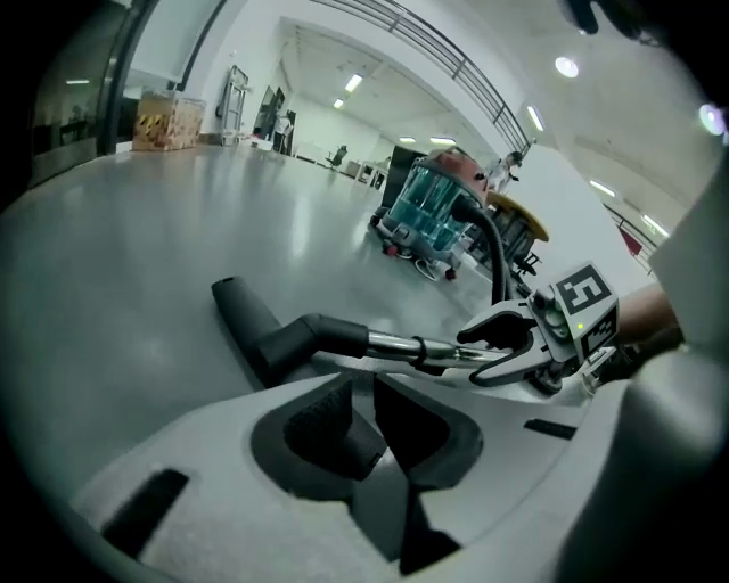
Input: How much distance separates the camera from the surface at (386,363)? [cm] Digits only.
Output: 24.9
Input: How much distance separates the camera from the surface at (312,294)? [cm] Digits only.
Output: 29.4
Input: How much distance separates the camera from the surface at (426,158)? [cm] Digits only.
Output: 50.4
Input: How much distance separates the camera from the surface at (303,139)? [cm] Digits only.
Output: 581.0
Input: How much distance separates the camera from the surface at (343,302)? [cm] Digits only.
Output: 31.1
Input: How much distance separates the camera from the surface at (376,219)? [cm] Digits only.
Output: 78.6
